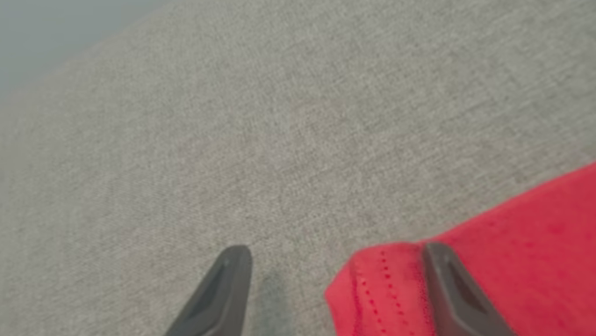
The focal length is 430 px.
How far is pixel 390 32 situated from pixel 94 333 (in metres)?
0.129

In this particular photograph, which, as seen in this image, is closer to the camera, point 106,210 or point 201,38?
point 106,210

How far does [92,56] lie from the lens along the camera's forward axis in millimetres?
240

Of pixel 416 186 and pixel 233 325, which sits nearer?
pixel 233 325

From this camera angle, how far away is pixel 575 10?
0.119 m

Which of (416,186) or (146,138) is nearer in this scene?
(416,186)

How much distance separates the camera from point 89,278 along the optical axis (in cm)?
13.8

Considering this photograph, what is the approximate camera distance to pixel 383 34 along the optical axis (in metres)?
0.147

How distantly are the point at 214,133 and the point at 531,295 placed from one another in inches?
4.31

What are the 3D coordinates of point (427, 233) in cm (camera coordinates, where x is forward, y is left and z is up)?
(10.0, -3.1, -1.6)

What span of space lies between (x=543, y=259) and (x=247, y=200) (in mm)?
80

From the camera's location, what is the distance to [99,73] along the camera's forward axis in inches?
8.75

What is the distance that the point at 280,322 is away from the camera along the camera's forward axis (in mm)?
103

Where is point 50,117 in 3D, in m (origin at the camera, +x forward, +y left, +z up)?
(0.215, 0.114, 0.023)

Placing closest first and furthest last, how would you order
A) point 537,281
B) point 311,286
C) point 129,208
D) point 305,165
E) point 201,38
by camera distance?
point 537,281 → point 311,286 → point 305,165 → point 129,208 → point 201,38

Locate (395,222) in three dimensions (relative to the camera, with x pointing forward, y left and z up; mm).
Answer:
(105, -24, -14)

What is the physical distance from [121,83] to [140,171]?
6.7 cm

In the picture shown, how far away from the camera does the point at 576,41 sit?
113 mm

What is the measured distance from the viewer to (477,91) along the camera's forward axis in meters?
0.117

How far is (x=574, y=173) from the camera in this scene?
91 mm

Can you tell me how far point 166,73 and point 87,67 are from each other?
0.224 feet

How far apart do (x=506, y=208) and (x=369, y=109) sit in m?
0.051

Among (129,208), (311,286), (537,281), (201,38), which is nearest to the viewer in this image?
(537,281)
